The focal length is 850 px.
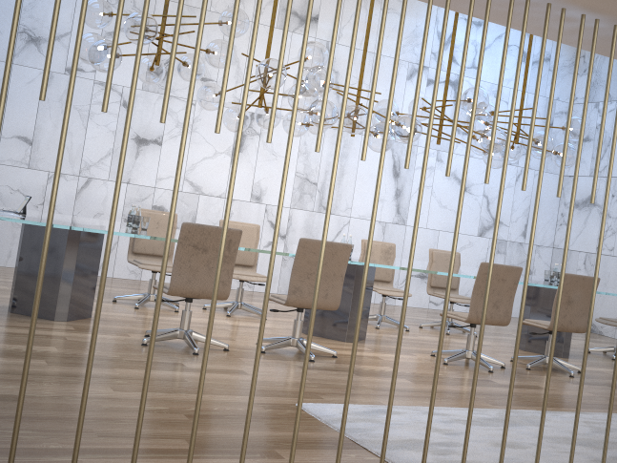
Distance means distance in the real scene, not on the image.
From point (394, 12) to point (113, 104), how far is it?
452 cm

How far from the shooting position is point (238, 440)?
4361 millimetres

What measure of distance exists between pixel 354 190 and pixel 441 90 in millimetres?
2198

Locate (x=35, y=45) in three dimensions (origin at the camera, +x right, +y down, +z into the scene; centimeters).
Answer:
(-340, -233, 1058)

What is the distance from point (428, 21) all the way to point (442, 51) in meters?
0.16

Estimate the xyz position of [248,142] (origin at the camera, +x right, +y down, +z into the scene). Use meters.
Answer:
(-0.84, -1.25, 11.88)

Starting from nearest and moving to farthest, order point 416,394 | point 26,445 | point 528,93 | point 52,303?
point 26,445, point 416,394, point 52,303, point 528,93

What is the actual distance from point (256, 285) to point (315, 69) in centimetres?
504

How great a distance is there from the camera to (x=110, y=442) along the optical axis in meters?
4.02

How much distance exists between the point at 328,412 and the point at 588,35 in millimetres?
2774

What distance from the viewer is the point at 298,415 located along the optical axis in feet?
12.7

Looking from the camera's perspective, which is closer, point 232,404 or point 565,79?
point 232,404

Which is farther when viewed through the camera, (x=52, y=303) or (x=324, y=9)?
(x=324, y=9)

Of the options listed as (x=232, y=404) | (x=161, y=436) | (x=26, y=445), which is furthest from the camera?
(x=232, y=404)

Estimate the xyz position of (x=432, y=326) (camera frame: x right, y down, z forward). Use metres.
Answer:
(1.59, 1.22, 10.89)

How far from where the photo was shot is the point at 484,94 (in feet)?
27.5

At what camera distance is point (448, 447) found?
4739mm

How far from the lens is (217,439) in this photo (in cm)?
433

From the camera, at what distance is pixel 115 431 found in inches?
166

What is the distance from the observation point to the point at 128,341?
6.73m

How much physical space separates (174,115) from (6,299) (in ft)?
13.6

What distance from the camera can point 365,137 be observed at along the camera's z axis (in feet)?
12.8

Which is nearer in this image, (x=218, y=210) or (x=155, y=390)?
(x=155, y=390)
